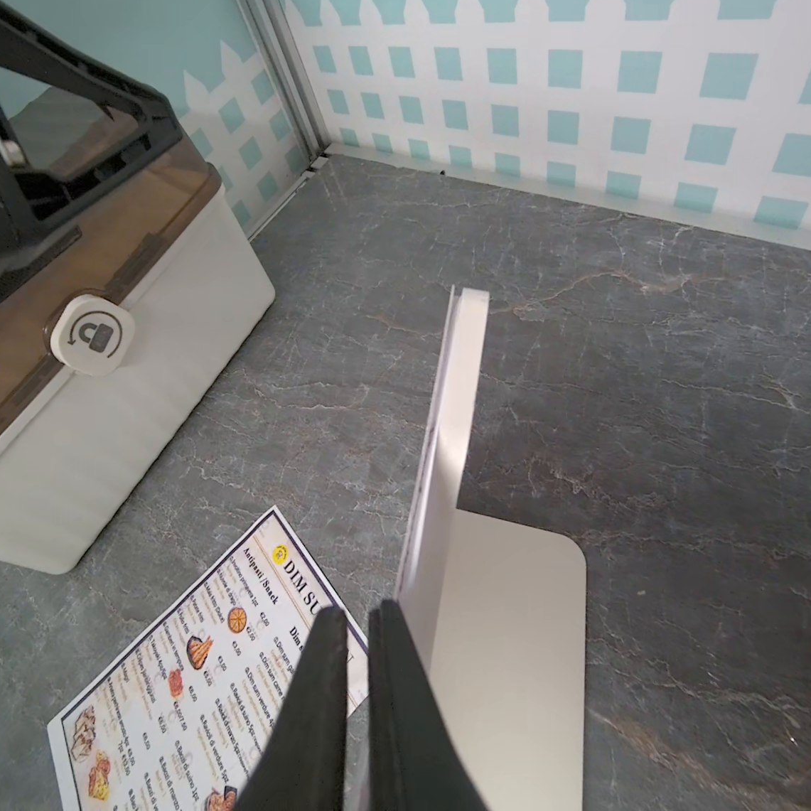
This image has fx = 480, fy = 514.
> If the hand keeps moving straight where it points, how far until the fingertips are level with the paper seen at column 158, row 741? Roughly is fine. Reply in plain English.
Roughly 11 cm.
> The paper seen at column 158, row 741 — how much sideways and how much up or down to line up? Roughly is fine. Reply in plain English.
Move the gripper 13 cm left and 25 cm down.
